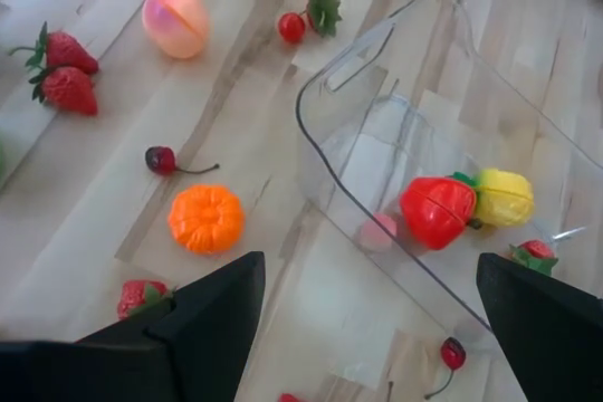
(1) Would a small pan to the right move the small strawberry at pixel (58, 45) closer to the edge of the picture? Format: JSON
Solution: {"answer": "yes"}
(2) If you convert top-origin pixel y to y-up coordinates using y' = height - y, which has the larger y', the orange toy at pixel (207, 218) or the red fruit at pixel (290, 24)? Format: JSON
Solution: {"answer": "the red fruit"}
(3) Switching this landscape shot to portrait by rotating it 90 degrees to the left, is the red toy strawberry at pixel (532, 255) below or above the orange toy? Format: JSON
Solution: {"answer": "above"}
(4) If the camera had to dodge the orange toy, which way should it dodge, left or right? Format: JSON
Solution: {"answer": "right"}
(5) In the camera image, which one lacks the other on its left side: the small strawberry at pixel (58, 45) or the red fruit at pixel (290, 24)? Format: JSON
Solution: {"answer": "the small strawberry"}
